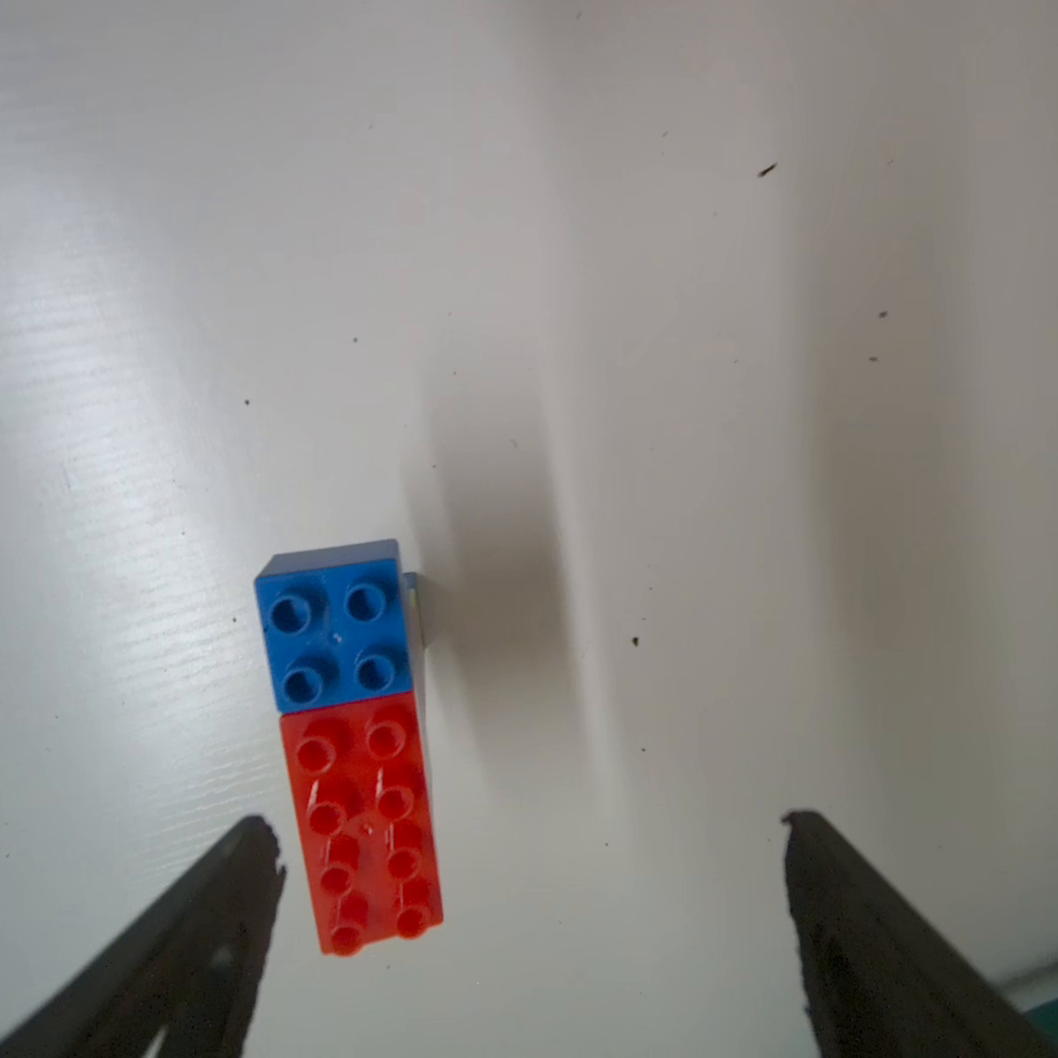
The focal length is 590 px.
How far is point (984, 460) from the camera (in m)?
0.28
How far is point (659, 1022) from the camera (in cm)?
30.9
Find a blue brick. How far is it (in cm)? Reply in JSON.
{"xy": [330, 604], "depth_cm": 13.1}
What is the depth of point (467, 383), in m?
0.22
